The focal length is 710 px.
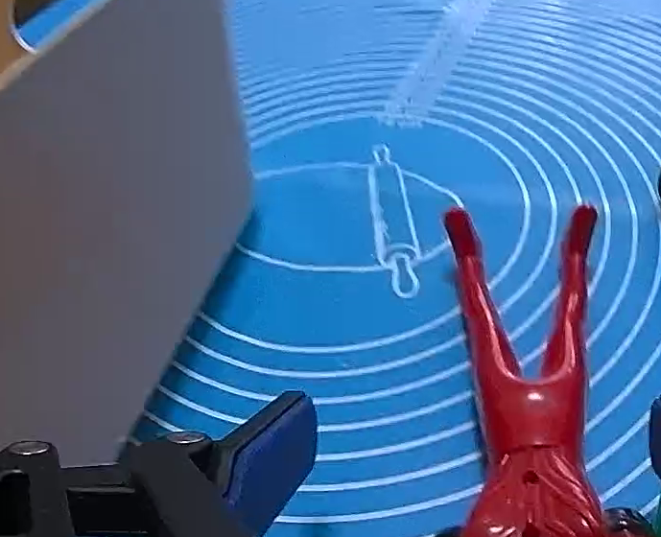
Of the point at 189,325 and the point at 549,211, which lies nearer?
the point at 189,325

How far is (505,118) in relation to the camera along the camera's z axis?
1.001 ft

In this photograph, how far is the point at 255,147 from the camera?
0.319 meters

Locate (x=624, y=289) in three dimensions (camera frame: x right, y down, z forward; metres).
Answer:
(0.095, 0.007, 0.221)

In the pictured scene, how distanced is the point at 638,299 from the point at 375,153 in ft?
0.426

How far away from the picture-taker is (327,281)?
0.249 meters

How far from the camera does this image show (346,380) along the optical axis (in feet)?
0.706

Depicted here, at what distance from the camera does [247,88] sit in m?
0.363

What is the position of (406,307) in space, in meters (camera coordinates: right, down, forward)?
(0.025, 0.013, 0.233)

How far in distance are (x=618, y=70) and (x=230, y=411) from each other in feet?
0.809

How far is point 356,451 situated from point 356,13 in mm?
297

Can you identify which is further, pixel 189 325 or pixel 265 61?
pixel 265 61

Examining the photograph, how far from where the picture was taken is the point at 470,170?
0.923 feet

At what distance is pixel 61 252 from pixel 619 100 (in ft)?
0.829

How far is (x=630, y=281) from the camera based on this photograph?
22.3 cm

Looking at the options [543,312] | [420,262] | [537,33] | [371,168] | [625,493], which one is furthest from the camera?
[537,33]

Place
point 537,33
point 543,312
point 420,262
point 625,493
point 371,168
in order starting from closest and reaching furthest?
point 625,493 → point 543,312 → point 420,262 → point 371,168 → point 537,33

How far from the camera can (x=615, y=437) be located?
18.2cm

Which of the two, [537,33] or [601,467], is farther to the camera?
[537,33]

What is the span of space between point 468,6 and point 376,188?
0.183 metres

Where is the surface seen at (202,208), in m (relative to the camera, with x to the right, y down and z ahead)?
(-0.041, -0.019, 0.228)

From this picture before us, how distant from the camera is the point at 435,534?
173 millimetres

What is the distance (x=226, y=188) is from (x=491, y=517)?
0.142m
